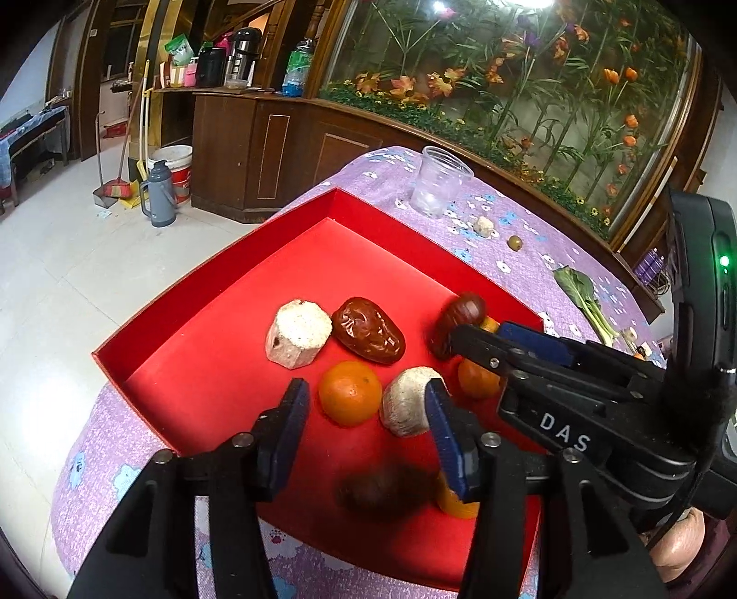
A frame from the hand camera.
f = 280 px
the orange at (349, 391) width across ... 31 millimeters
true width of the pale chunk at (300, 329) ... 29 millimeters
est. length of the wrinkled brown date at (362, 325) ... 46 millimeters
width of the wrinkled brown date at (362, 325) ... 29 millimeters
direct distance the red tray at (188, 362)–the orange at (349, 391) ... 89 millimeters
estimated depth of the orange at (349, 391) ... 128 millimeters
